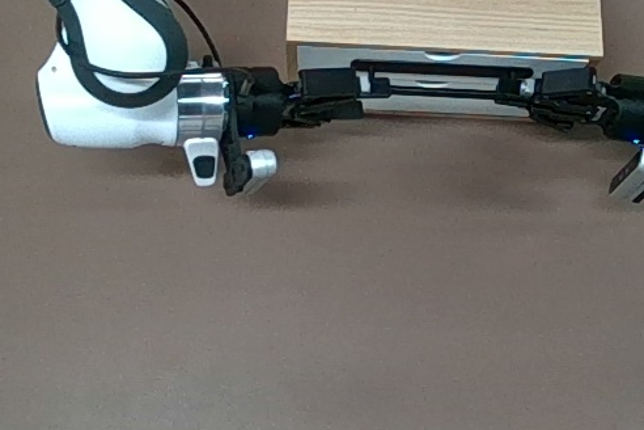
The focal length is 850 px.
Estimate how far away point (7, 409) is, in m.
1.014
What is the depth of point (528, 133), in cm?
112.4
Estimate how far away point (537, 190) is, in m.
1.100
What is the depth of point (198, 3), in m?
1.191
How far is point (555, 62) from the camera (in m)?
0.939
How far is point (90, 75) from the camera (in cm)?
72.5
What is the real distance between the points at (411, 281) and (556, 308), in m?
0.180
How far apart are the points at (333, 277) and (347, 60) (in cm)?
27.7
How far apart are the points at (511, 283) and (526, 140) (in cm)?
19.1
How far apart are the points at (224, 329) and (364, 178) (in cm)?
26.1
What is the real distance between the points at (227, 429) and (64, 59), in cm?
47.7
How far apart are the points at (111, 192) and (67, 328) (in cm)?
17.9
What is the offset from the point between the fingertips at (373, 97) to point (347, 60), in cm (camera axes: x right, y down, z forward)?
-2.8, -4.3, 1.9
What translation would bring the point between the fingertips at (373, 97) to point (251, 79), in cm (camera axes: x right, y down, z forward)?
-13.2, -1.5, -6.9
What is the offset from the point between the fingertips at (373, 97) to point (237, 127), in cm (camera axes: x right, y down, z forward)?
-14.6, 3.6, -7.5
